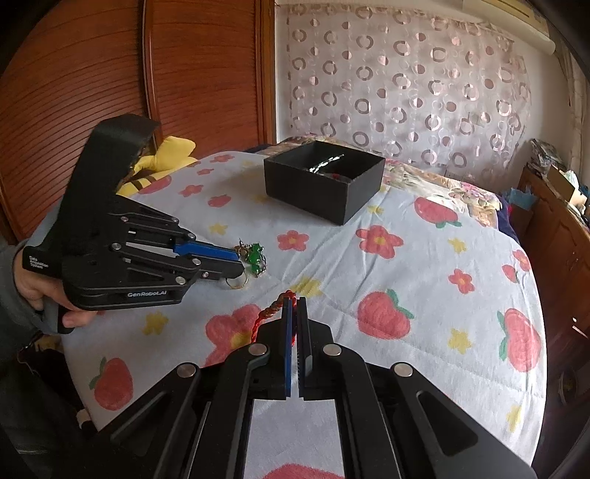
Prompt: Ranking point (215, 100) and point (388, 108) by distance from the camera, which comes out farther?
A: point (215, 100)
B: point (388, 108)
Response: B: point (388, 108)

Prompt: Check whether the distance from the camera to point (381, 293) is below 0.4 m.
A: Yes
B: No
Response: A: Yes

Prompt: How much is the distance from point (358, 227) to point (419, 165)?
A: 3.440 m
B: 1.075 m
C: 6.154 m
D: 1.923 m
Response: D: 1.923 m

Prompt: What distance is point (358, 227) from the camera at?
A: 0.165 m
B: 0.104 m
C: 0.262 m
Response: C: 0.262 m

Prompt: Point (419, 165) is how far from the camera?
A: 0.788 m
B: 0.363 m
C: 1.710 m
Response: C: 1.710 m

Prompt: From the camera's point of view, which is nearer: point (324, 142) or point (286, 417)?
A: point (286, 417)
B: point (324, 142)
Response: A: point (286, 417)

